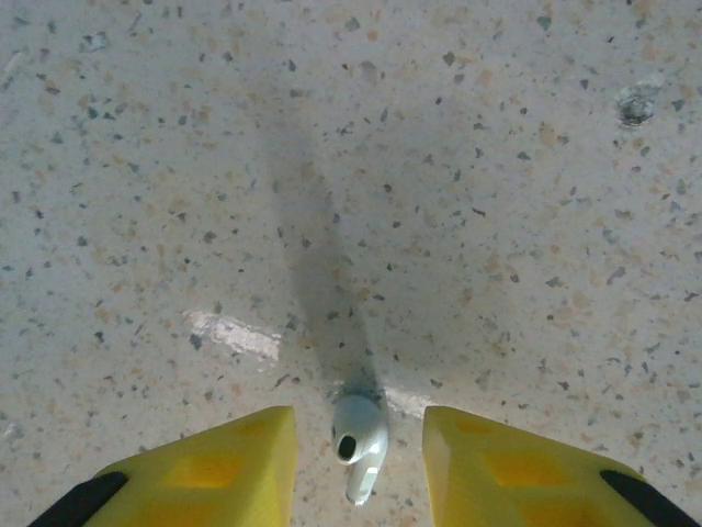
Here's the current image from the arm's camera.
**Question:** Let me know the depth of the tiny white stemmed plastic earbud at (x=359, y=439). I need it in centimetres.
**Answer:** 10 centimetres

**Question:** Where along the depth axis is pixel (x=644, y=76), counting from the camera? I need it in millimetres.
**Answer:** 87 millimetres

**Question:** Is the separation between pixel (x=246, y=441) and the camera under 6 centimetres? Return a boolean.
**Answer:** False

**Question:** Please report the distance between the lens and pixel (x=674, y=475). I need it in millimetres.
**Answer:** 108 millimetres

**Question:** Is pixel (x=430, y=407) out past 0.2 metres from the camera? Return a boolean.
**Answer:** False

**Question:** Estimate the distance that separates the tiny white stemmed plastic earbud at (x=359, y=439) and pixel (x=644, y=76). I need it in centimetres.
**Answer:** 10 centimetres

